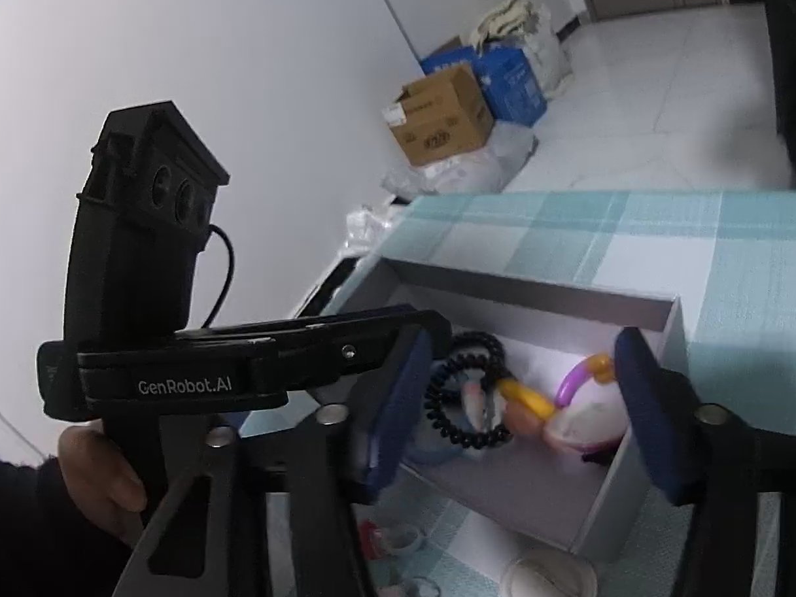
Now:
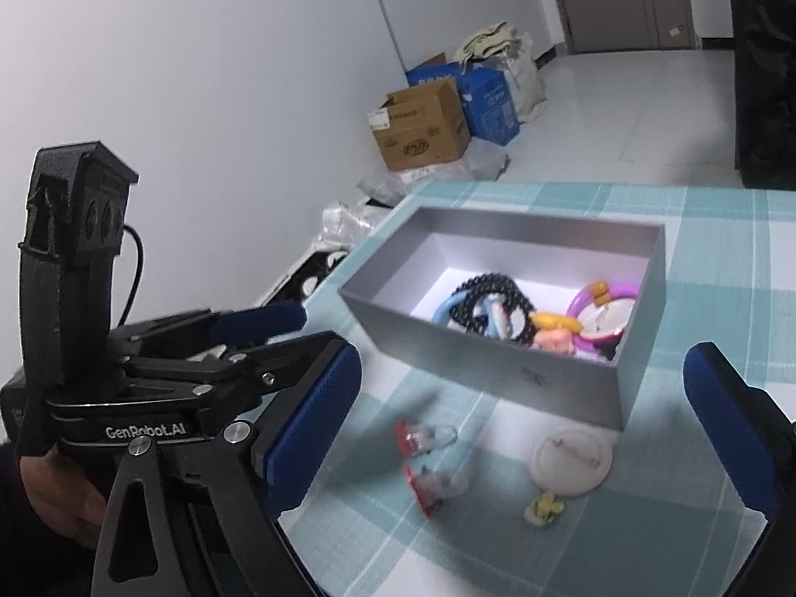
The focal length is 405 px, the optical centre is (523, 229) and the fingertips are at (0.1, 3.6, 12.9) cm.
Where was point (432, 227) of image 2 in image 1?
[401, 277]
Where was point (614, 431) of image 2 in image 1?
[601, 561]
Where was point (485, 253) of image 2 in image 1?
[464, 308]
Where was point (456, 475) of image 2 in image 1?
[425, 583]
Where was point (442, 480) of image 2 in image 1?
[409, 589]
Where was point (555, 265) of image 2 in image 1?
[546, 330]
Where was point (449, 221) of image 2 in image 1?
[415, 272]
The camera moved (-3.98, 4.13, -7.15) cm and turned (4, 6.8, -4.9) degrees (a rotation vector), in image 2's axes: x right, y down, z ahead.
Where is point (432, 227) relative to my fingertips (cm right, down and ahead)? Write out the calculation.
Match in image 1: (401, 277)
Lens distortion: small
Corrected for the turn = (401, 277) rotated by (-4, -6.8, 4.9) degrees = (340, 295)
Shift in x = 340 - 432 = -92 px
Pixels from centre = 340 - 523 = -183 px
Depth = (focal length * move right - pixels from centre * move ahead) / shift = (405 * (-3.98) - (-183) * (-7.15)) / (-92) = (-1611.9 - 1308.45) / (-92) = -2920.35 / (-92) = 31.7 cm
Right of the camera ≈ -7.3 cm
Down from the camera ≈ -0.2 cm
Offset = (right, down, depth) - fingertips = (-7.3, -0.2, 31.7) - (0.1, 3.6, 12.9) = (-7.4, -3.8, 18.8) cm
Would closing now pinch that exact spot? no
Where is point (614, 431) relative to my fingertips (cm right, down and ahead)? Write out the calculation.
Match in image 1: (601, 561)
Lens distortion: too large to triangulate
Estimated depth ≈ 18.5 cm
Right of the camera ≈ 4.6 cm
Down from the camera ≈ 10.3 cm
Offset = (right, down, depth) - fingertips = (4.6, 10.3, 18.5) - (0.1, 3.6, 12.9) = (4.5, 6.7, 5.6) cm
Would closing now pinch that exact spot? no
